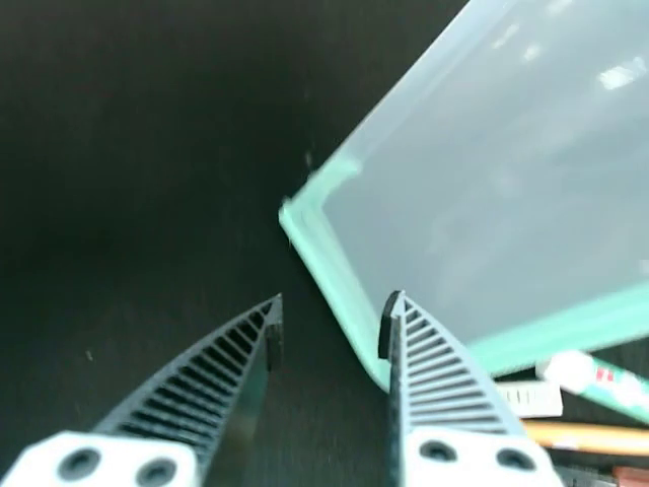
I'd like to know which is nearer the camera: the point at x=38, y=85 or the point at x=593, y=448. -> the point at x=593, y=448
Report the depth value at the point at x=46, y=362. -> roughly 258 millimeters
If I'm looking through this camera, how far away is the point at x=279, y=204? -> roughly 270 millimeters
